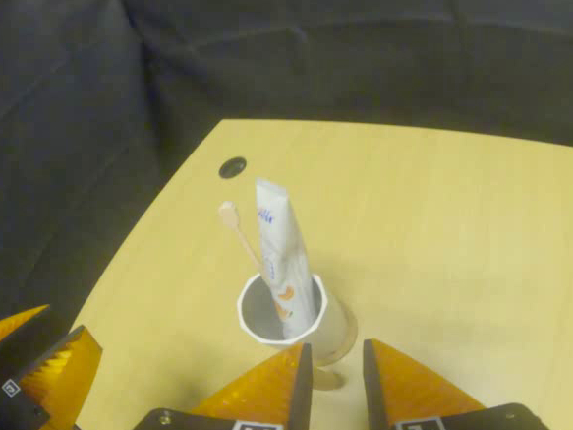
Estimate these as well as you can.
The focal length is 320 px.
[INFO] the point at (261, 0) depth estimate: 20 in
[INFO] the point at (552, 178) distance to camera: 13 in
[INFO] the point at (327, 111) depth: 25 in
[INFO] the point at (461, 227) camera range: 13 in
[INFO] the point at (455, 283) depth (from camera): 11 in
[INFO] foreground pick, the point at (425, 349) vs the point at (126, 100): the point at (425, 349)
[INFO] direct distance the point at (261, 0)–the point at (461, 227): 23 in
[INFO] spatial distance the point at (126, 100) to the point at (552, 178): 40 in
